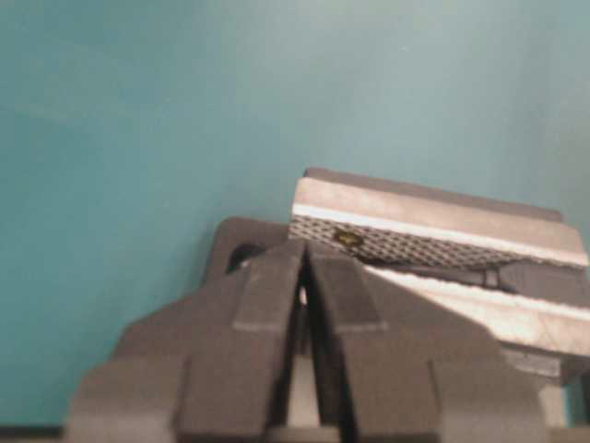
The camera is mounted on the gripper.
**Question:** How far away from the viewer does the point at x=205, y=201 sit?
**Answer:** 282 millimetres

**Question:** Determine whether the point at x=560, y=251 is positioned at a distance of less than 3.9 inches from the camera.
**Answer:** nope

